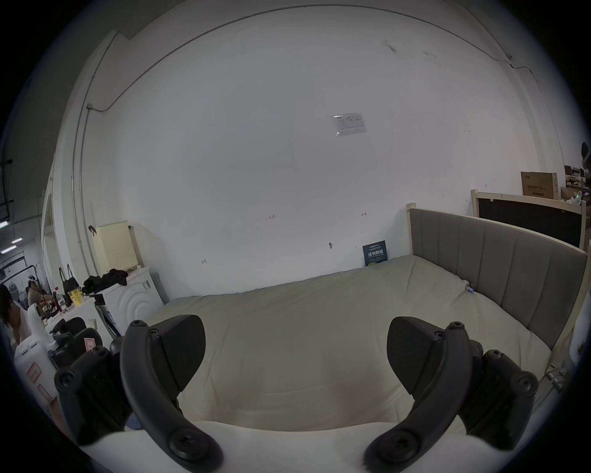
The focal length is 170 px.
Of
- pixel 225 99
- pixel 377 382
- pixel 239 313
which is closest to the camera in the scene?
pixel 377 382

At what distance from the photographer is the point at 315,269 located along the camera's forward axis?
1225 millimetres

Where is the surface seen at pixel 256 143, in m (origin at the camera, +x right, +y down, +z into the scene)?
(-0.270, -0.643, 1.071)

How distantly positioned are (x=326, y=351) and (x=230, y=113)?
1527 mm

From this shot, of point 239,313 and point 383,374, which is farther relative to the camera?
point 239,313

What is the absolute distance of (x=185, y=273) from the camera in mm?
1309

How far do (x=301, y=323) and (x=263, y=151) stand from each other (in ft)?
3.460

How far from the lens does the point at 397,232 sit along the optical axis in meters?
1.136

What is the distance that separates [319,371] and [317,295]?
0.484 m

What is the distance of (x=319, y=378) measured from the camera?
42.0 cm

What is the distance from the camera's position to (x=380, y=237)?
45.31 inches

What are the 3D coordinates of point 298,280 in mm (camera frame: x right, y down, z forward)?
(18, 316, 1249)

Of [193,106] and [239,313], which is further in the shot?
[193,106]

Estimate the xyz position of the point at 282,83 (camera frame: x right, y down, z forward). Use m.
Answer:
(-0.100, -1.123, 0.960)

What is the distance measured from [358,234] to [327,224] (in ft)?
0.751

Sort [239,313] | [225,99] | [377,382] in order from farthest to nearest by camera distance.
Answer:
[225,99], [239,313], [377,382]

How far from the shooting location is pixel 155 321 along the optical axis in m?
0.874

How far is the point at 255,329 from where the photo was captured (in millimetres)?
738

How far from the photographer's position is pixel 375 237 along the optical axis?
115.4 cm

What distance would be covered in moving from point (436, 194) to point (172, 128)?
222.7cm

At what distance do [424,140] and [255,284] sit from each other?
172.9 centimetres

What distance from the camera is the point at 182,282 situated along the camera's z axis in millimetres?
1331

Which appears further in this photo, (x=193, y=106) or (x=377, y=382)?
(x=193, y=106)
